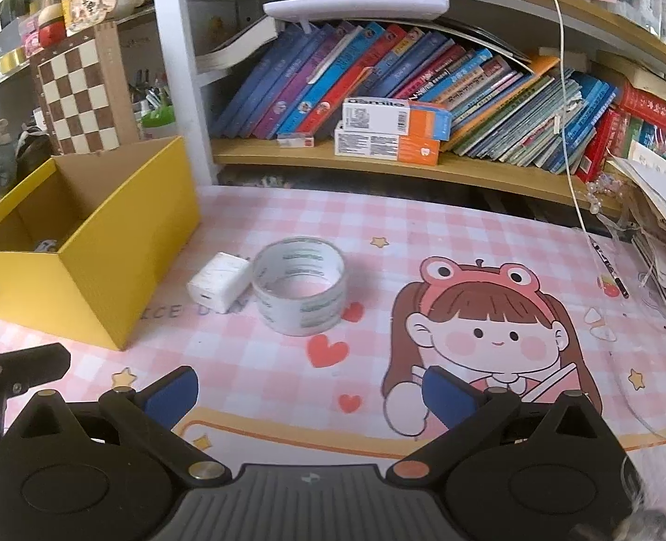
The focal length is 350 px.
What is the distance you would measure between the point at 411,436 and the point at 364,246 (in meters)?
0.216

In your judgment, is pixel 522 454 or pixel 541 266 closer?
pixel 522 454

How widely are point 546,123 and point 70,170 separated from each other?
0.704 meters

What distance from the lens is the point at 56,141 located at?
1.201 ft

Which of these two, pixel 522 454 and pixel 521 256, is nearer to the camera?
pixel 522 454

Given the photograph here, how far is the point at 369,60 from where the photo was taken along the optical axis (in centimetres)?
42.9

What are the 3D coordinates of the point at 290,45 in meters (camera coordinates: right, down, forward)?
(-0.056, -0.331, 0.432)

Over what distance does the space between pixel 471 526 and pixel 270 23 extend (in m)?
0.507

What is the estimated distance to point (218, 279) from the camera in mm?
303

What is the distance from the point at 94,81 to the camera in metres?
0.307

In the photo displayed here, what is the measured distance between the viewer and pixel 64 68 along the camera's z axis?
291 millimetres

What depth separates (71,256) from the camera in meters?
0.203

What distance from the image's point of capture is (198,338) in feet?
0.934

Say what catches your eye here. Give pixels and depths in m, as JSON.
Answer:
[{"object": "yellow cardboard box", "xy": [81, 273], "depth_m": 0.216}, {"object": "white charger block", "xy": [219, 282], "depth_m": 0.299}, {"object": "chessboard box", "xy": [77, 92], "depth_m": 0.316}, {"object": "shelf", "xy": [367, 163], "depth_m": 0.463}, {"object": "pink checked mat", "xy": [413, 238], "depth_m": 0.397}]

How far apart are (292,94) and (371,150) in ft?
0.498

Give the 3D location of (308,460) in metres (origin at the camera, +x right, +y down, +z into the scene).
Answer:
(-0.015, 0.127, 0.208)

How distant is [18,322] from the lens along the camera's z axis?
0.278m
